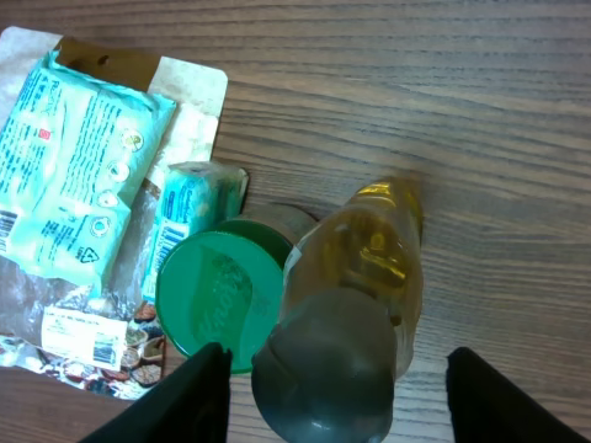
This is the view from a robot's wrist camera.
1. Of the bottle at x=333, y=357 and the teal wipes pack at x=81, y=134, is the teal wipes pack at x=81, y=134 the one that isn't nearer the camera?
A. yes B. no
A. yes
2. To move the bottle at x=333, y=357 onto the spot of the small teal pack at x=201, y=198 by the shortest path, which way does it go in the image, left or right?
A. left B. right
A. left
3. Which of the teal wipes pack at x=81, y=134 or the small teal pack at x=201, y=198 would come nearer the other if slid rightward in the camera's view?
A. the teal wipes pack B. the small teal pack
A. the teal wipes pack
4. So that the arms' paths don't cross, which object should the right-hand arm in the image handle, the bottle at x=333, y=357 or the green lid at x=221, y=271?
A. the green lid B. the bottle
B. the bottle
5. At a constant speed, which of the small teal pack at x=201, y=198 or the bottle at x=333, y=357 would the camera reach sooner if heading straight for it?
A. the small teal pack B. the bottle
B. the bottle
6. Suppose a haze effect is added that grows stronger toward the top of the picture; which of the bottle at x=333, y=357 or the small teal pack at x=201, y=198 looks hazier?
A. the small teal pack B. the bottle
A. the small teal pack
